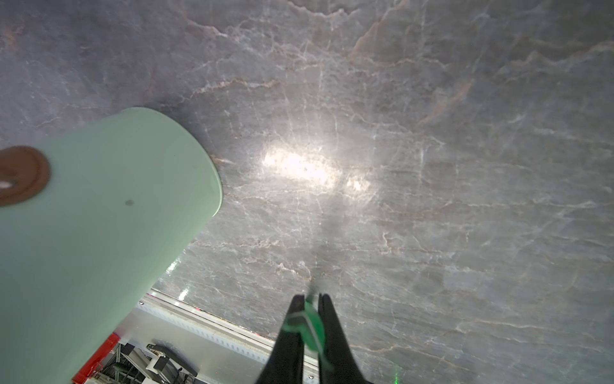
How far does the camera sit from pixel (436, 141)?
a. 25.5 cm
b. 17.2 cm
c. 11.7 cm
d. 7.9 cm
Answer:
c
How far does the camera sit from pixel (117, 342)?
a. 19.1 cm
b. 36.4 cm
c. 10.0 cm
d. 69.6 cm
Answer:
d
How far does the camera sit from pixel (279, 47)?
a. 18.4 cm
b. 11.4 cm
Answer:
b
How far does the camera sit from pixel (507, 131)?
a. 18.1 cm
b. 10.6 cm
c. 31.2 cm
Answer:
b
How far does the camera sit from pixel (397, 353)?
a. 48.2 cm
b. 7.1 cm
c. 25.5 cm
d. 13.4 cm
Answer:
c
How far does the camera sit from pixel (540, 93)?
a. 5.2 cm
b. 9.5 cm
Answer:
b
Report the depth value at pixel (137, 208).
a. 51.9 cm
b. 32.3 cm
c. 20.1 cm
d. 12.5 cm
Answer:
d
